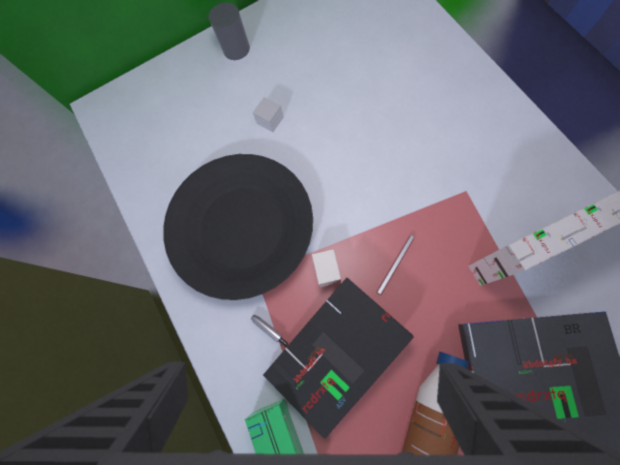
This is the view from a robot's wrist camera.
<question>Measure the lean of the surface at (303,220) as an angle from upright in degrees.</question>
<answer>60</answer>
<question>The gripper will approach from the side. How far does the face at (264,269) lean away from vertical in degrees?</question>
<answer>64</answer>
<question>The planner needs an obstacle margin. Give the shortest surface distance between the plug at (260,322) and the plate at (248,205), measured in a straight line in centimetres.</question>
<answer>2.4</answer>
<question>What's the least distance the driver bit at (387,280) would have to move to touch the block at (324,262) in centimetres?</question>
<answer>4.3</answer>
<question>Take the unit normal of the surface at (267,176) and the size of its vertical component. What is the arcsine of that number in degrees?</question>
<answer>60</answer>
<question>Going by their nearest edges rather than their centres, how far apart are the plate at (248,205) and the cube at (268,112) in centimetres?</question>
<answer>4.8</answer>
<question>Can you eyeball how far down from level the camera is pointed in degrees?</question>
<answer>74</answer>
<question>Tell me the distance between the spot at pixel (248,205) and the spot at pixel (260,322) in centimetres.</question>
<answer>14.8</answer>
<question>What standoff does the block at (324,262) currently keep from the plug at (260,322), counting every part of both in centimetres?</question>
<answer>7.1</answer>
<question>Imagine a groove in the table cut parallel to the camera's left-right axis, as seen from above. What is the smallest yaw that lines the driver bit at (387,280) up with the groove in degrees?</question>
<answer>57</answer>
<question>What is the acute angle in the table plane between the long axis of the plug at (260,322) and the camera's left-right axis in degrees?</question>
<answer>37</answer>
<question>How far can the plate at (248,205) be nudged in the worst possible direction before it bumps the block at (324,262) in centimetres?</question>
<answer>0.8</answer>
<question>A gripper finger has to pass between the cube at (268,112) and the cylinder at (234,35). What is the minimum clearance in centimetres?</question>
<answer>9.7</answer>
